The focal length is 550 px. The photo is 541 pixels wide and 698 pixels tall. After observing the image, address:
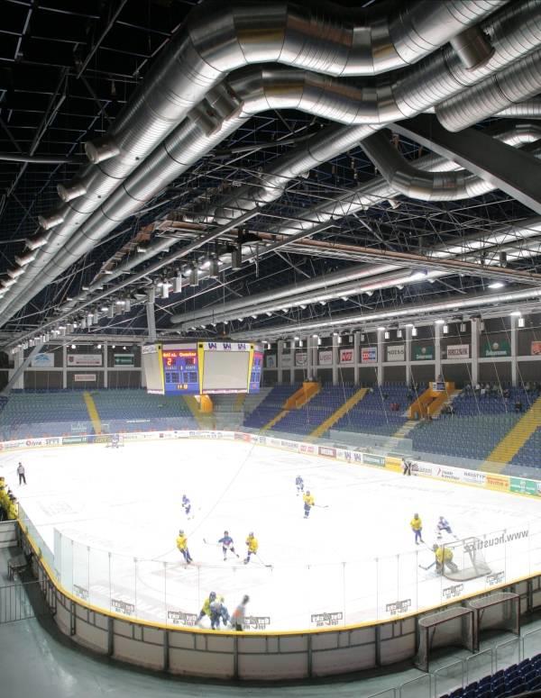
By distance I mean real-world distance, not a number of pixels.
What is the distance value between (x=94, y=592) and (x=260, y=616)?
3551mm

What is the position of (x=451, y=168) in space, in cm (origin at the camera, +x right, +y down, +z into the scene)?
(375, -374, 1142)

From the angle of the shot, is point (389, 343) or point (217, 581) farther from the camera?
point (389, 343)

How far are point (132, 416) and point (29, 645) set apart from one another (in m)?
42.1

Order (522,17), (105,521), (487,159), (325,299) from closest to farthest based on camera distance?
(522,17) < (487,159) < (105,521) < (325,299)

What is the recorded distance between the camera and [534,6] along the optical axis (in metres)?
5.27

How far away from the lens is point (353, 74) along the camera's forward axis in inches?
229

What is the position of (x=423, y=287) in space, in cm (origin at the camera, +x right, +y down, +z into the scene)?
(861, -345, 3106)

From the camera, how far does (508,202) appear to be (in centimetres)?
1667

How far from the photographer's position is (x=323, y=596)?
10.9 metres

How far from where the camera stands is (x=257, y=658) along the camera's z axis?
10.4 metres

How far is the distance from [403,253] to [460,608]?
10.7 metres

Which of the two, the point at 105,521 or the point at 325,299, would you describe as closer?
the point at 105,521

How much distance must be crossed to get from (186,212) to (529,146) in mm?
8344

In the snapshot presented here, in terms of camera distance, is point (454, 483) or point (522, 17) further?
point (454, 483)

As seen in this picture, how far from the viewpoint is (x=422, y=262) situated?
18.6m

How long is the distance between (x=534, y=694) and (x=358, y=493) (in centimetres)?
2122

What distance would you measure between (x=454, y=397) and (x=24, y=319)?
101ft

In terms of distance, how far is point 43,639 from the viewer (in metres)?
11.6

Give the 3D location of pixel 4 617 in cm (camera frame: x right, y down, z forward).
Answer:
(-605, 610, 1252)

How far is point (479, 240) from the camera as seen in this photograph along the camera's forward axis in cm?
1769

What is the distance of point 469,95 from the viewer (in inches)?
274

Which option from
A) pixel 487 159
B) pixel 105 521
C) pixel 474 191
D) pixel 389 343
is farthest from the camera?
pixel 389 343
